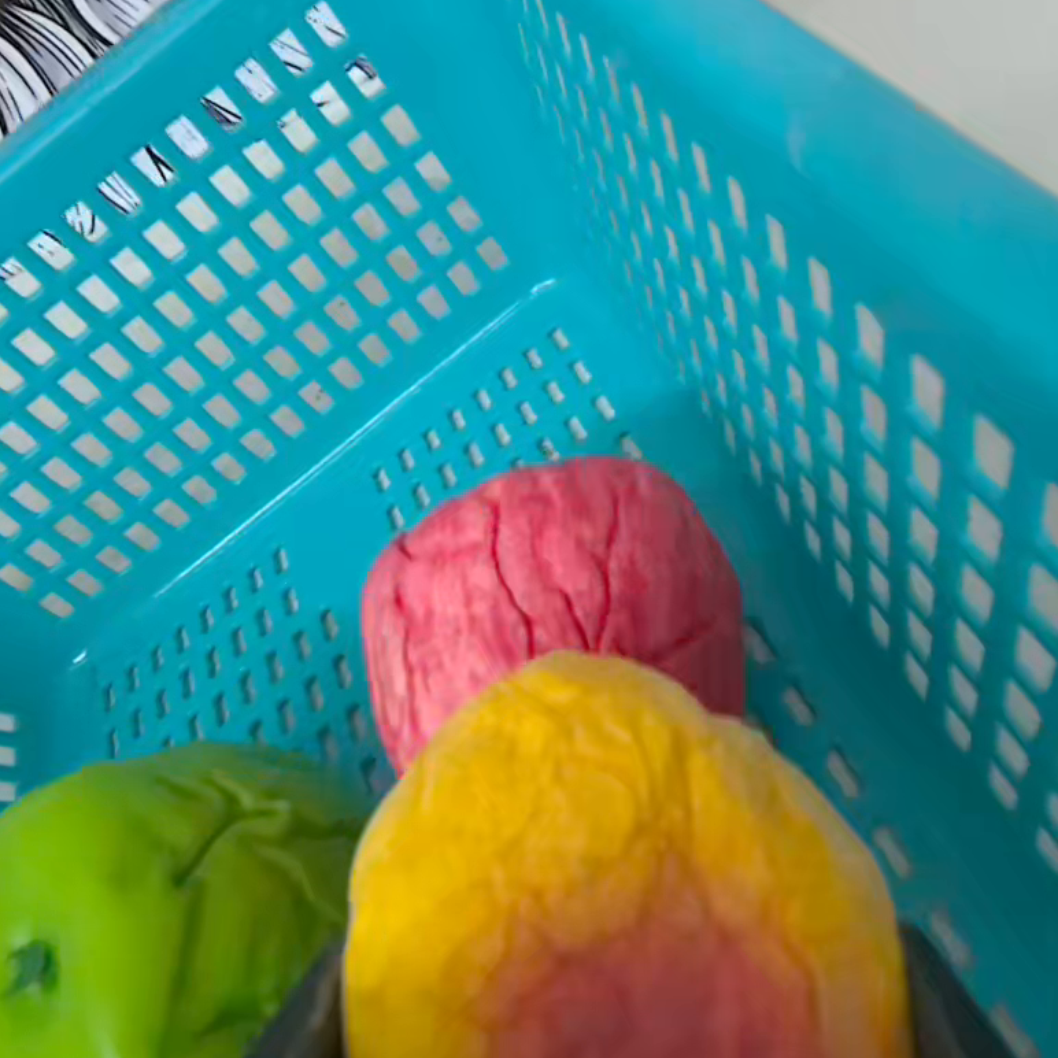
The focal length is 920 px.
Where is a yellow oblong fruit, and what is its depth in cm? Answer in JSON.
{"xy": [629, 1049], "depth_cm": 7.1}
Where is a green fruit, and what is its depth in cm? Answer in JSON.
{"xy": [154, 895], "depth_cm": 14.3}
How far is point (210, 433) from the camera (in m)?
0.262
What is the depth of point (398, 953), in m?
0.074
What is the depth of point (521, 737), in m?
0.081
